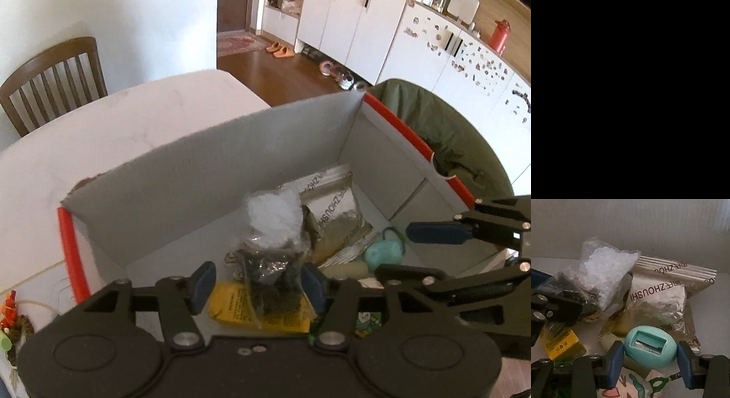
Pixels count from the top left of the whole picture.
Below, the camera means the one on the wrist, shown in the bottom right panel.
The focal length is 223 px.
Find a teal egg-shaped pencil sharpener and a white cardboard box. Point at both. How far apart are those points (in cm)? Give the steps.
Teal egg-shaped pencil sharpener: at (651, 347), depth ≈ 14.3 cm
White cardboard box: at (623, 213), depth ≈ 20.3 cm
Difference in the image plane ≈ 11.5 cm
Depth difference = 20.3 − 14.3 = 6.0 cm
Total distance = √(difference in the image plane² + depth difference²) = √(11.5² + 6.0²) = 13.0 cm
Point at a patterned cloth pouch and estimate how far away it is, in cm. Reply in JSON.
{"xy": [633, 389], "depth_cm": 15.3}
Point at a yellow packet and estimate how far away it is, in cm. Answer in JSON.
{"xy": [562, 343], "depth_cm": 17.8}
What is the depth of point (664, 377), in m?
0.18
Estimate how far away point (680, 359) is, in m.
0.12
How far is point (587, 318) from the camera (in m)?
0.19
